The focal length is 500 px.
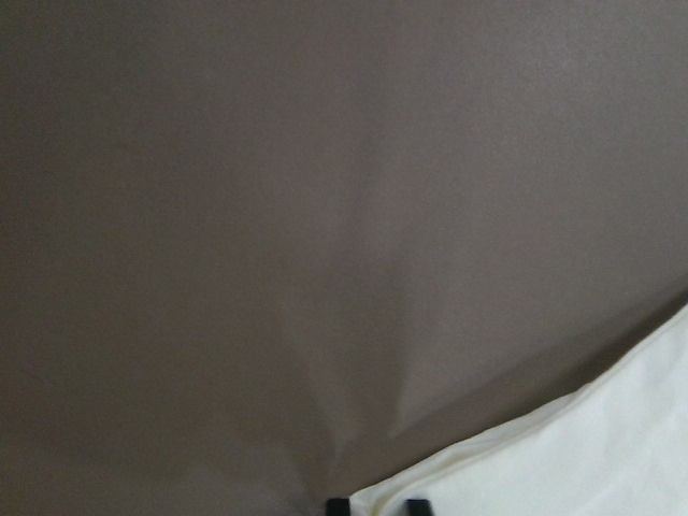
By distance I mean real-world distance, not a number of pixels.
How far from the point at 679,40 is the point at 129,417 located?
0.749 ft

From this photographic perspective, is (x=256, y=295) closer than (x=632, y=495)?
Yes

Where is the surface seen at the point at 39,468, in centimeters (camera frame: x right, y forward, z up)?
(-8.7, 14.2, -5.9)

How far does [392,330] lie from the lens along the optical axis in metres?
0.163

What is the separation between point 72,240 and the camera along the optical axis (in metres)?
0.141

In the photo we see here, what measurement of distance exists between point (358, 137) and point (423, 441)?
10.2 centimetres

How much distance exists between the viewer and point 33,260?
139mm

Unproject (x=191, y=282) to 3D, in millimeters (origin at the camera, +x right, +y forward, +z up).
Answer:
(-45, 149, -6)

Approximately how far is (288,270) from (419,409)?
0.064 meters

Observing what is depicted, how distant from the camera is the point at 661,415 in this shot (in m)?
0.182

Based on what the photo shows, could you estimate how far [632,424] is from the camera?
17.9 centimetres

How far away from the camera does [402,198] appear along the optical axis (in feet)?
0.531

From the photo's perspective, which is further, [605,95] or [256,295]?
[605,95]

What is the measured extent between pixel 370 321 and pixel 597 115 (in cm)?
10.8

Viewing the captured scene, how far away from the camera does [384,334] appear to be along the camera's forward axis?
0.162 meters

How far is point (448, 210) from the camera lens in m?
0.165

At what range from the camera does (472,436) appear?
17.1 centimetres

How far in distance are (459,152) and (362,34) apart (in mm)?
48

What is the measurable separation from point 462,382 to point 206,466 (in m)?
0.086

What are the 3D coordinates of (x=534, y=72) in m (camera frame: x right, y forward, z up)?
(0.065, 0.170, 0.064)

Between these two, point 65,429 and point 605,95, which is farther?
point 605,95
